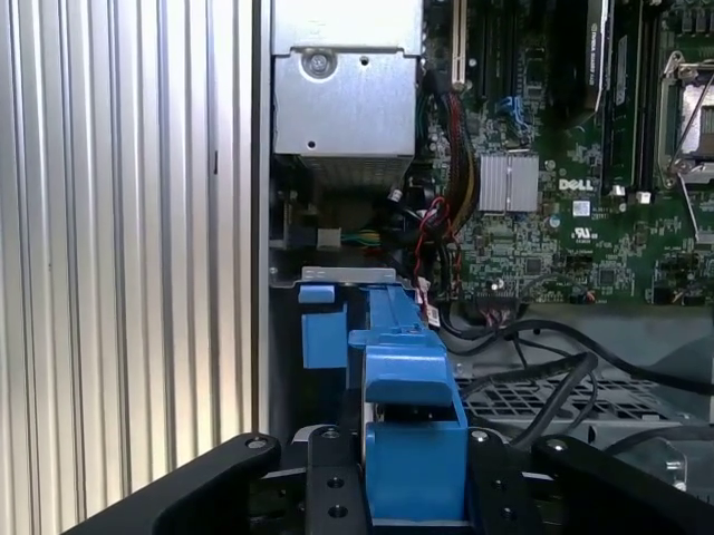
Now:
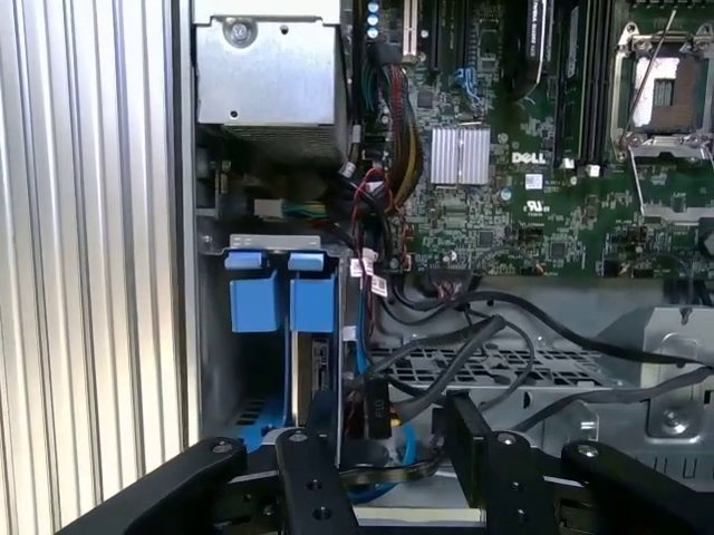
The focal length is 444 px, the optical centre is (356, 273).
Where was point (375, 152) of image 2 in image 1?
[422, 179]
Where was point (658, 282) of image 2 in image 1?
[708, 309]
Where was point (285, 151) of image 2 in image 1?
[343, 179]
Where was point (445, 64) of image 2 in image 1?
[492, 92]
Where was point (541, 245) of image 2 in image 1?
[590, 273]
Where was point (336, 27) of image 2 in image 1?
[417, 58]
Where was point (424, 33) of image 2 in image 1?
[472, 62]
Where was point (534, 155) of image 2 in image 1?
[582, 182]
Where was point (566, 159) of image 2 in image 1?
[616, 187]
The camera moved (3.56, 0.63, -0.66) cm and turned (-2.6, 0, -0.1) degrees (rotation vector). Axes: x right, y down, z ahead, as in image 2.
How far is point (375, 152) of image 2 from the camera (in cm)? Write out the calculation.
Same point in image 1: (422, 179)
Lens distortion: small
Corrected for the turn = (422, 179) rotated by (2.6, 0, 0.1) degrees = (423, 158)
Parallax in x = 423 - 375 = 48 px
Pixels from centre = 423 - 356 = 67 px
Depth = (focal length * move right - pixels from centre * move ahead) / parallax = (444 * 3.56 - 67 * (-0.66)) / 48 = (1580.64 - (-44.22)) / 48 = 1624.86 / 48 = 33.9 cm
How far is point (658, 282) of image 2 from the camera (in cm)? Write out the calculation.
Same point in image 1: (708, 309)
Lens distortion: small
Corrected for the turn = (708, 309) rotated by (2.6, 0, 0.1) degrees = (707, 289)
Parallax in x = 707 - 658 = 49 px
Pixels from centre = 707 - 356 = 351 px
Depth = (focal length * move right - pixels from centre * move ahead) / parallax = (444 * 3.56 - 351 * (-0.66)) / 49 = (1580.64 - (-231.66)) / 49 = 1812.3 / 49 = 37.0 cm
